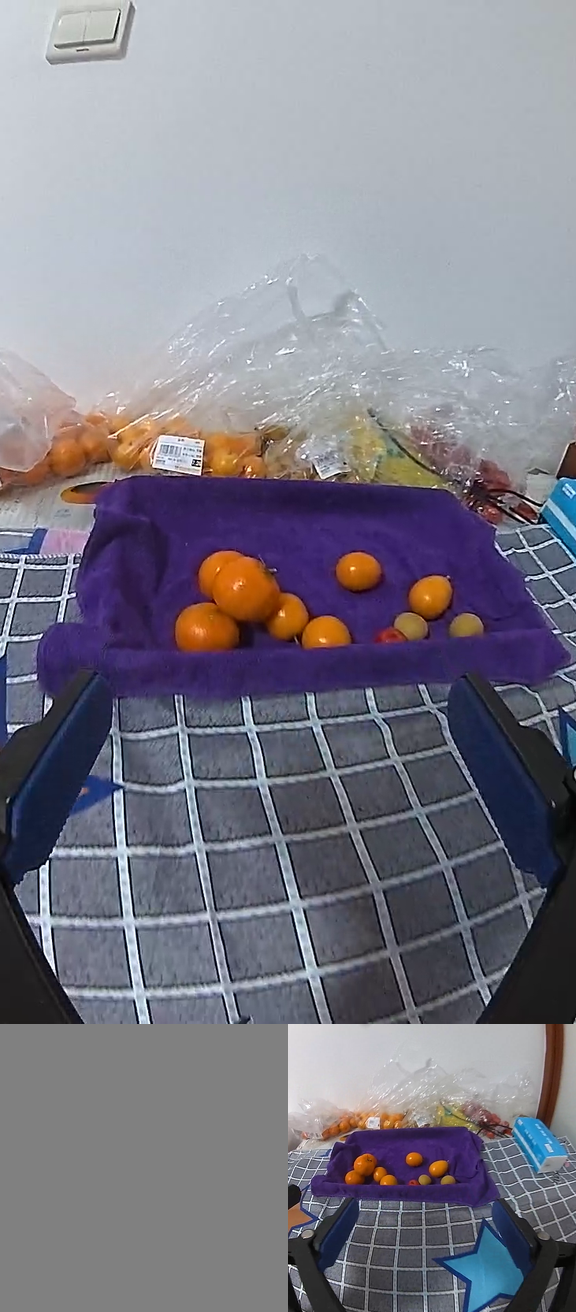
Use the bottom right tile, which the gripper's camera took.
(1) Measure the width of the oval orange fruit seen at <438, 1168> from the image. (Unit: millimeters)
Solution: 40 millimeters
(2) Out of the small red fruit seen at <413, 1182> and the purple towel seen at <406, 1141>, which one is the farther away?
Solution: The purple towel
